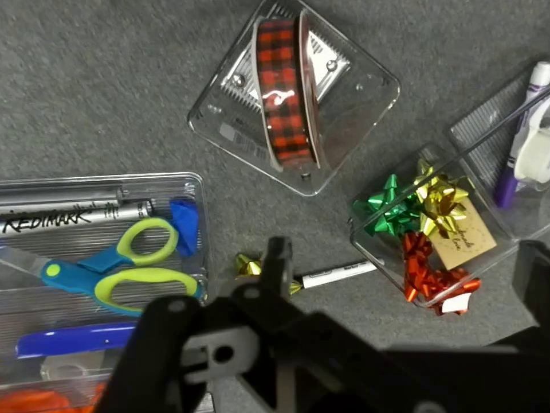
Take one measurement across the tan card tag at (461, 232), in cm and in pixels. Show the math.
Real span ≈ 5.0 cm
Endpoints: (435, 248), (482, 220)
Span in the image = √((482 − 435)² + (248 − 220)²) = 55 px
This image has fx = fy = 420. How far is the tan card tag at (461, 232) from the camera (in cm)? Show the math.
Distance = focal length × real span ÷ span in the image = 420 × 5.0 ÷ 55 = 38.2 cm
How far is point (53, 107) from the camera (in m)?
0.311
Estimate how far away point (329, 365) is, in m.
0.082
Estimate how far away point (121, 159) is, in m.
0.341
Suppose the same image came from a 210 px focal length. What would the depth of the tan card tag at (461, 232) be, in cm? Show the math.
Distance = focal length × real span ÷ span in the image = 210 × 5.0 ÷ 55 = 19.1 cm
